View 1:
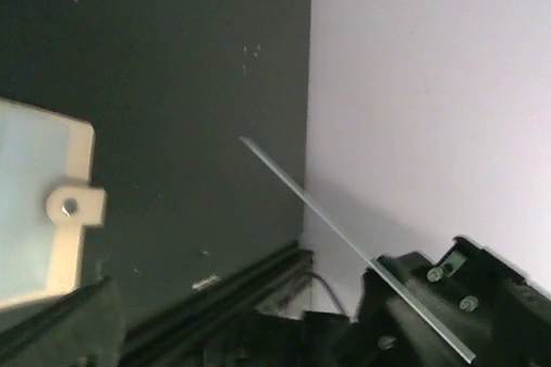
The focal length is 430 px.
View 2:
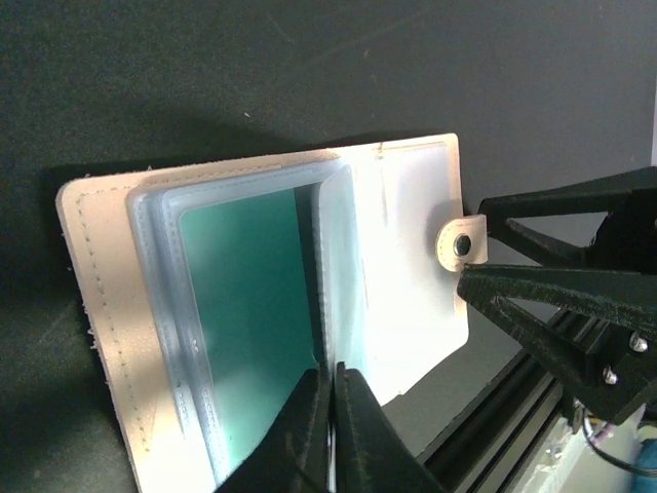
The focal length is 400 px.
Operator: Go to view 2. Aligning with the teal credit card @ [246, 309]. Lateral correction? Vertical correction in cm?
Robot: left: 2.3; up: 0.9
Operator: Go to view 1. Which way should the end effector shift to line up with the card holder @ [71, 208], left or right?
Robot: left
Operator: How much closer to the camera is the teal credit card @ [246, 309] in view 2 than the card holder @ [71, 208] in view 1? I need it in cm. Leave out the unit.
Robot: 13.8
